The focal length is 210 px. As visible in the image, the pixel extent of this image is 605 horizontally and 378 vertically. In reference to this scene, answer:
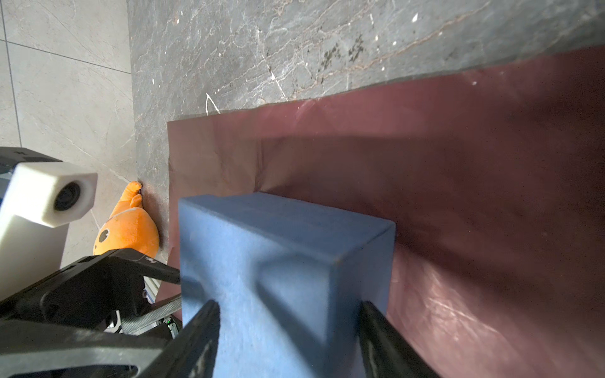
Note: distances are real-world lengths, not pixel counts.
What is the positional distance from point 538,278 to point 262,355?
0.126 metres

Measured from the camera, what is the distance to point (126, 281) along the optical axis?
176mm

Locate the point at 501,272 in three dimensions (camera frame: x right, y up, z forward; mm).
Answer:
(98, -36, 98)

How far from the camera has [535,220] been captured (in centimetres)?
9.0

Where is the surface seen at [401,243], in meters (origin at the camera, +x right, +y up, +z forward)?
(0.066, -0.030, 0.126)

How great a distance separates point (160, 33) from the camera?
338mm

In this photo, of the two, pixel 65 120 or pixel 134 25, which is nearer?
pixel 134 25

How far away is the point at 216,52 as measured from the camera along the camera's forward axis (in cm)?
23.9

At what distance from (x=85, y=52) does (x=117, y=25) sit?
9.6cm

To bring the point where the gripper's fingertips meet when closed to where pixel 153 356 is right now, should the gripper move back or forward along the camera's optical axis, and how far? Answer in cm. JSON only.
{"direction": "forward", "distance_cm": 1.9}

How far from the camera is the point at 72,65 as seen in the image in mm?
462

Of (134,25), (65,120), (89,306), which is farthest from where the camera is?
(65,120)

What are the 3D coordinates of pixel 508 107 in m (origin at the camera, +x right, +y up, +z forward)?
(0.095, 0.033, 0.092)

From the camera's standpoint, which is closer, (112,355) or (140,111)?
(112,355)

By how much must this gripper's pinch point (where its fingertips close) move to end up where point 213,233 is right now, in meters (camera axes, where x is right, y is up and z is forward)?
(-0.044, 0.026, 0.029)

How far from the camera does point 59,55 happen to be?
44.7cm

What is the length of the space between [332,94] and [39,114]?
625mm

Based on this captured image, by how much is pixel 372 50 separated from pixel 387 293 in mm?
136

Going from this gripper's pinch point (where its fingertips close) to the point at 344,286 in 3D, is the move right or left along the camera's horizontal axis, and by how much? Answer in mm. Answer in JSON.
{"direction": "right", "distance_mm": 21}

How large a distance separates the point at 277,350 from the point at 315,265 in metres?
0.047

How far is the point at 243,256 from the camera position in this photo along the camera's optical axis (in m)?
0.106

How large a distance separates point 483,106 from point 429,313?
0.104 metres

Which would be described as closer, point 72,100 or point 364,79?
point 364,79

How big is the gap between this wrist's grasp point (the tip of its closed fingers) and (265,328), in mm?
15

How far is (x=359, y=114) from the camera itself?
13.6cm

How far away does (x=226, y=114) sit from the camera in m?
0.236

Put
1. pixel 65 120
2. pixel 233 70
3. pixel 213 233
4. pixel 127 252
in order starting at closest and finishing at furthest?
pixel 213 233 < pixel 127 252 < pixel 233 70 < pixel 65 120
